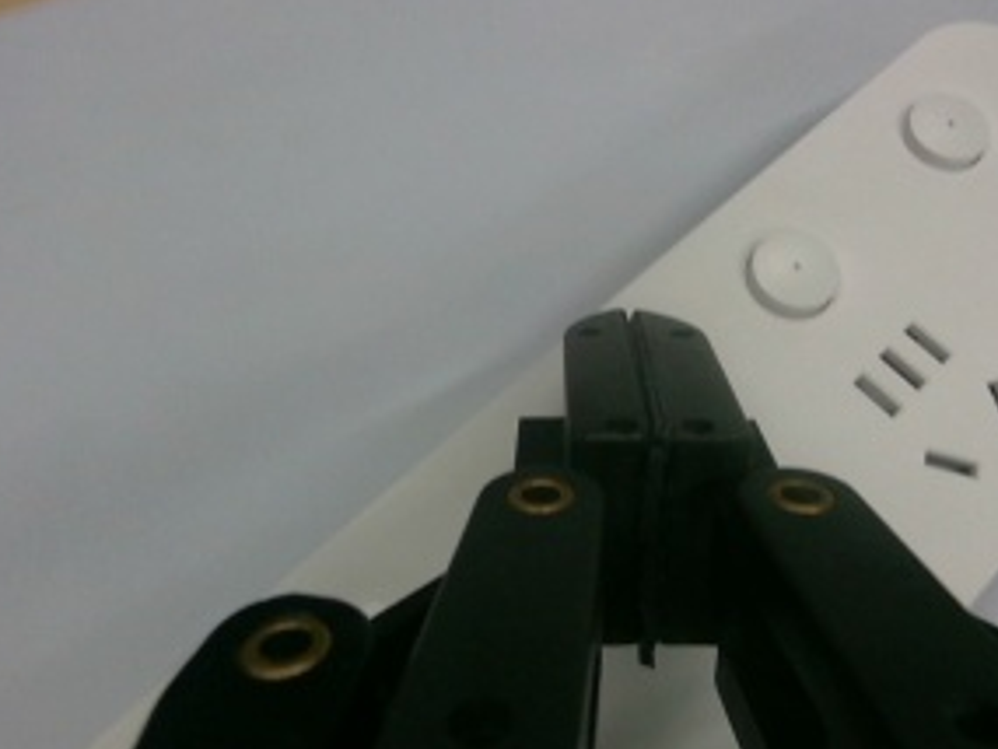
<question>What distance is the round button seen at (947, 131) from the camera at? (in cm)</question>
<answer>13.1</answer>
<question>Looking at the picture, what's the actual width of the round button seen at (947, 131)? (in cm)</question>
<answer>1.5</answer>
